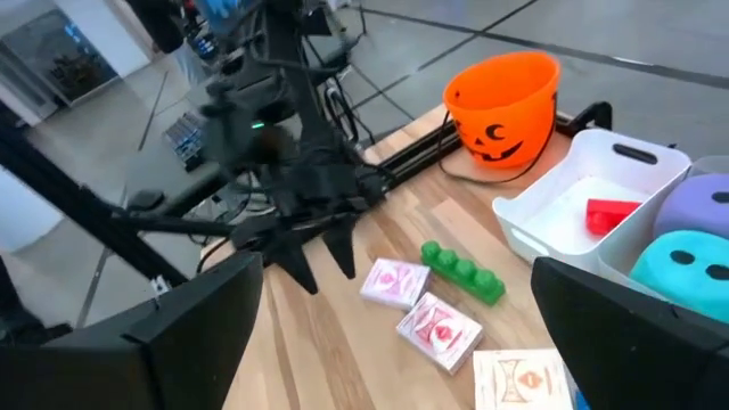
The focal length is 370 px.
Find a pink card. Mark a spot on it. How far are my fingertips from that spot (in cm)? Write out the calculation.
Where the fingertips would meet: pixel (401, 269), depth: about 10.9 cm
Pink card: pixel (395, 280), depth: about 54.2 cm
Forward = object depth - fingertip depth = 54.2 - 10.9 = 43.3 cm
Right of the fingertips: about 3.4 cm
Down from the fingertips: about 9.0 cm
Straight-line distance = sqrt(forward^2 + right^2 + down^2) = sqrt(43.3^2 + 3.4^2 + 9.0^2) = 44.4 cm
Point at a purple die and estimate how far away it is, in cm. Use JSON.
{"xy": [695, 208], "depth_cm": 36.8}
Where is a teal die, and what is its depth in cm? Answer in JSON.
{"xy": [681, 265], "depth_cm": 33.8}
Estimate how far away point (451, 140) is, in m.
0.746
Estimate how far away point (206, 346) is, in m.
0.076
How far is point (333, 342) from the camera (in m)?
0.532
